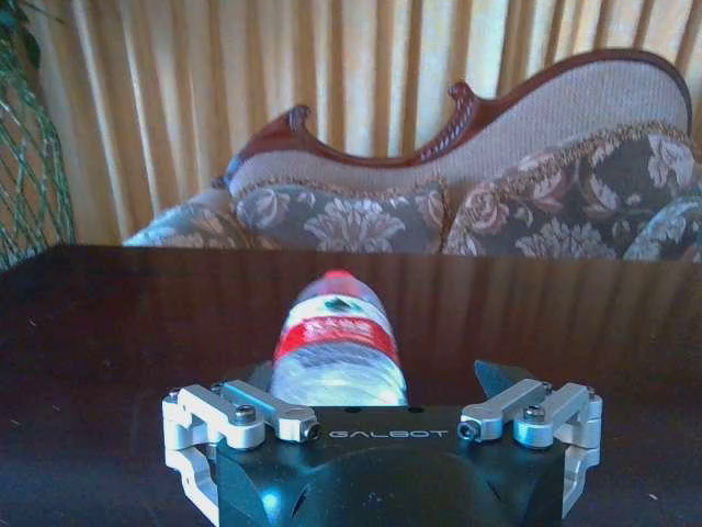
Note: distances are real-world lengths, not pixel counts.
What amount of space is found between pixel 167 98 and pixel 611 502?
2279 mm

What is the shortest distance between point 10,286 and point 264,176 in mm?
1162

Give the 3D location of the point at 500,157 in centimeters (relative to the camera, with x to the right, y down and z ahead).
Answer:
(51.1, -38.4, 148.3)

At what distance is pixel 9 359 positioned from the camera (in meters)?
0.300

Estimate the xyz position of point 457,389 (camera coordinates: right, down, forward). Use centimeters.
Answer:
(6.6, 7.5, 27.0)

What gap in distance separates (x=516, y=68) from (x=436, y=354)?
2005 millimetres

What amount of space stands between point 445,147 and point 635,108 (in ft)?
2.025

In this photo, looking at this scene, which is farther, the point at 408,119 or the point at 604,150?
the point at 408,119

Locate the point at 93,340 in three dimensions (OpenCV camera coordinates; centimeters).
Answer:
(-19.4, 5.4, 32.0)

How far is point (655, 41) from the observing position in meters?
1.866

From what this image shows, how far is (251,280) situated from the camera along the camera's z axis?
41.5 cm

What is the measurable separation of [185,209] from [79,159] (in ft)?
3.948

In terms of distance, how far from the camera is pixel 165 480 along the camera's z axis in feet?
0.693

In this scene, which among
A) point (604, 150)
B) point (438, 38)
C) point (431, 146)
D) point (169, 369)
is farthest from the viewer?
point (438, 38)

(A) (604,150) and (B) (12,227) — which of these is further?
(B) (12,227)

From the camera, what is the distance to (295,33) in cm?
189.4

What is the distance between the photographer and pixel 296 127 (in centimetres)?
155.3

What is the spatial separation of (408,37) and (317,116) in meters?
0.527

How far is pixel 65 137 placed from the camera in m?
2.094

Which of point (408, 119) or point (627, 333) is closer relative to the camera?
point (627, 333)

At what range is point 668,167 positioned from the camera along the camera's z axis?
1.257 metres

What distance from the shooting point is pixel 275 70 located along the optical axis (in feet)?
6.426

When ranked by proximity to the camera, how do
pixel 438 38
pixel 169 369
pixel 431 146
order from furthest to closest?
pixel 438 38, pixel 431 146, pixel 169 369
